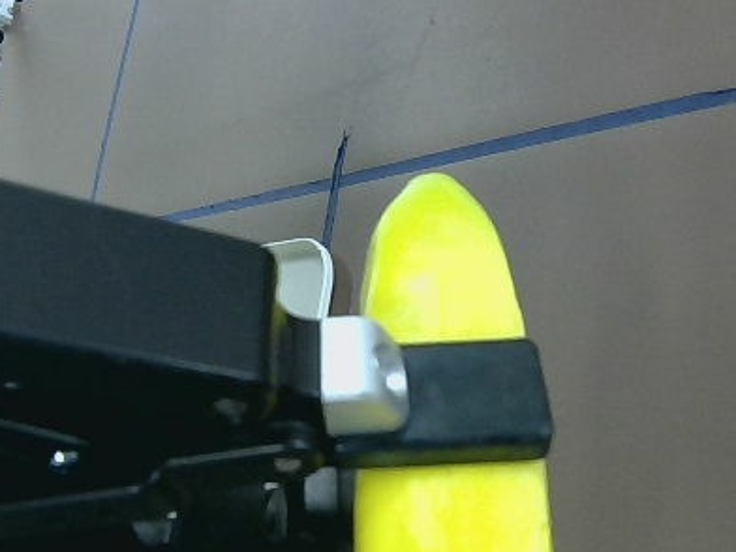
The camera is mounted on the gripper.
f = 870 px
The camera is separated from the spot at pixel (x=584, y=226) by 0.489 m.
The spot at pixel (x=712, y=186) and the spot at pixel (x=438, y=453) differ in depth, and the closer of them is the spot at pixel (x=438, y=453).
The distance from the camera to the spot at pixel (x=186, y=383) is 0.129 m.
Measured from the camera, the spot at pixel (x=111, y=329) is 0.125 m away.
